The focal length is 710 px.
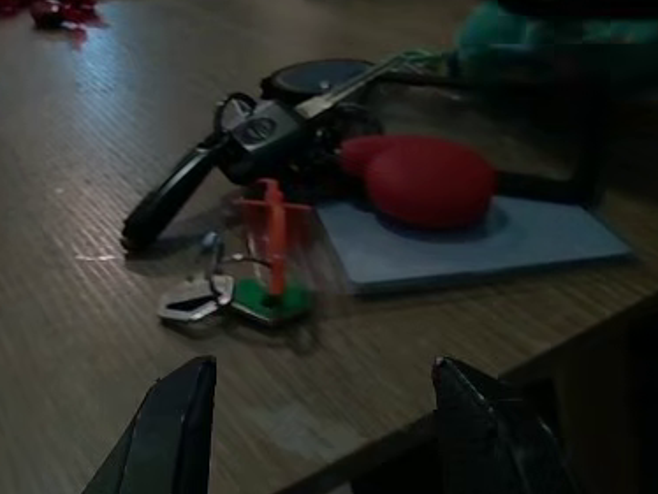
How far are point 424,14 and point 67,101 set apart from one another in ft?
0.859

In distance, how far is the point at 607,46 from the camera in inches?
12.01

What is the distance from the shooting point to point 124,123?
346mm

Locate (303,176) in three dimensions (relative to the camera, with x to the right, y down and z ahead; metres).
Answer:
(-0.010, -0.027, 0.279)

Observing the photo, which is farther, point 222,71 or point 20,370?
point 222,71

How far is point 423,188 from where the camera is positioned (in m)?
0.252

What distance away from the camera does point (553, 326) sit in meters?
0.220

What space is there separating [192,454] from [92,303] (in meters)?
0.157

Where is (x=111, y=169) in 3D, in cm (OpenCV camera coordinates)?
(-9.5, -3.4, 30.5)

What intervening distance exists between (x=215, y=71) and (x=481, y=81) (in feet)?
0.510

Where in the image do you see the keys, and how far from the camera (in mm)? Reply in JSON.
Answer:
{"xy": [255, 211], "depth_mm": 258}

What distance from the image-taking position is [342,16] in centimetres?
51.0

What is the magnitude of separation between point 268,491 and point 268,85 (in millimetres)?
224

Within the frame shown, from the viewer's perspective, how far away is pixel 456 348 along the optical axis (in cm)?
21.0

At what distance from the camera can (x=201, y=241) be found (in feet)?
0.839

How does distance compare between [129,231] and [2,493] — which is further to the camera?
[129,231]

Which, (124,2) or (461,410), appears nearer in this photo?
(461,410)

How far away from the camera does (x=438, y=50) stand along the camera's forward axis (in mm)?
438
